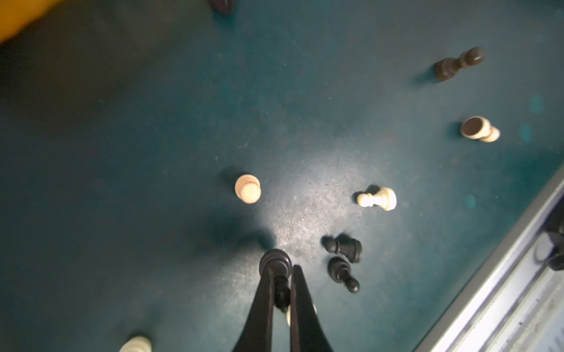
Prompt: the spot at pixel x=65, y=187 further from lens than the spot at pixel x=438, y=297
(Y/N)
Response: N

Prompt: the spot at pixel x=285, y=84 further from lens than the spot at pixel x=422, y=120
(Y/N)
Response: N

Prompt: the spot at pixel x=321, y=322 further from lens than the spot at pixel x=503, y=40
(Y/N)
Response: N

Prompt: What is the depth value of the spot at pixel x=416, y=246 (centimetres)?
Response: 16 centimetres

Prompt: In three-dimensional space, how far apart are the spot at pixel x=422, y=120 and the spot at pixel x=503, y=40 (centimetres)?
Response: 11 centimetres

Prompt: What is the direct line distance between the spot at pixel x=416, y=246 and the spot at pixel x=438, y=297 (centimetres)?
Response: 5 centimetres

